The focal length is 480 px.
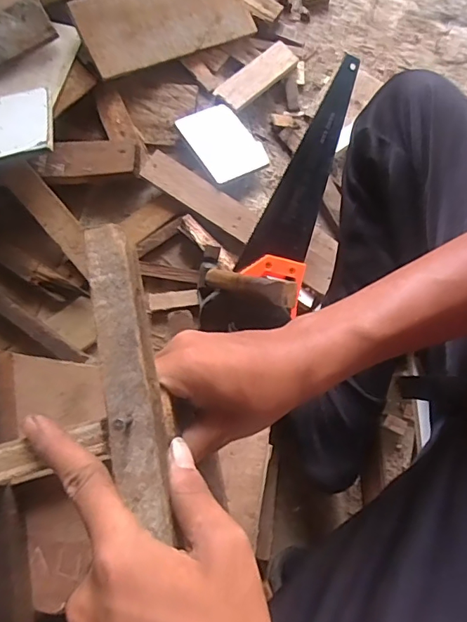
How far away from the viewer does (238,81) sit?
79.7 cm

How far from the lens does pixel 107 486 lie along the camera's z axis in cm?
24.1

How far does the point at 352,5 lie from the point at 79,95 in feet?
1.79

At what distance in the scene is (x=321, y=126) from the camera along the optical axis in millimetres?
680

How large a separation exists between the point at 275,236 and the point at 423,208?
0.25 m

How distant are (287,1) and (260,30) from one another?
0.10 m

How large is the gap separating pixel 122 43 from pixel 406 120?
50.1cm

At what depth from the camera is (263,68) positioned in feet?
2.66

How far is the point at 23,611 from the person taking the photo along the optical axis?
18.40 inches

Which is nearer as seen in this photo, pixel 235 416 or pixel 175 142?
pixel 235 416

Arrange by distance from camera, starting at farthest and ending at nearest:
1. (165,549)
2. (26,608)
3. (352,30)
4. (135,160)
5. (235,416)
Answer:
1. (352,30)
2. (135,160)
3. (26,608)
4. (235,416)
5. (165,549)

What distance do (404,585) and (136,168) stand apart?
639mm

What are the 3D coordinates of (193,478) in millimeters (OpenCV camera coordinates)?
(-20, 85, 257)

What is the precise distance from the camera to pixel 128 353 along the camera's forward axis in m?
0.26

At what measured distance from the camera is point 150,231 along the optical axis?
755 millimetres

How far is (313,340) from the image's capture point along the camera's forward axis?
0.32m

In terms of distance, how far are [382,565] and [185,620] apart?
0.21 meters

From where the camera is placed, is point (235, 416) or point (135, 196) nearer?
point (235, 416)

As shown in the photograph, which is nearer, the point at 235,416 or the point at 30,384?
the point at 235,416

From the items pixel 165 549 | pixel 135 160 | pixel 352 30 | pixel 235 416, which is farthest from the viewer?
pixel 352 30

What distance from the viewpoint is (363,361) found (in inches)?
12.56

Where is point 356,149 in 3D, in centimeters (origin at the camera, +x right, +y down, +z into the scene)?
(14.2, -18.7, 53.4)

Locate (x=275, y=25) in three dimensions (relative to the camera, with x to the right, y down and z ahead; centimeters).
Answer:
(7.7, -52.4, 84.1)
